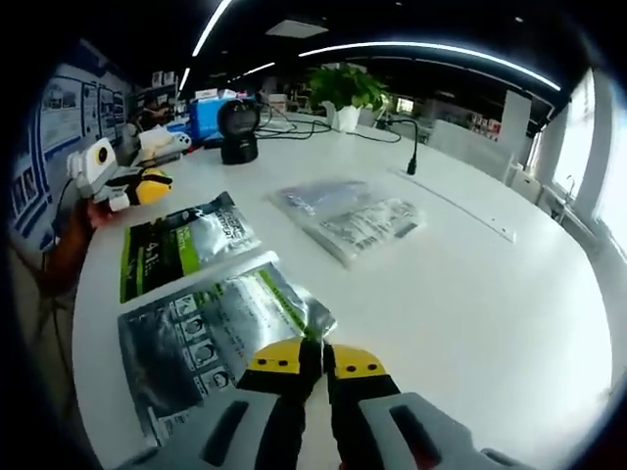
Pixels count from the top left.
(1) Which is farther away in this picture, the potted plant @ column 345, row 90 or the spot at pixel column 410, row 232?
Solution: the potted plant @ column 345, row 90
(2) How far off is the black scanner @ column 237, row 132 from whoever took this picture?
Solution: 338 mm
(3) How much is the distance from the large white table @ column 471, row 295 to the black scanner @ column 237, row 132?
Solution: 446 mm
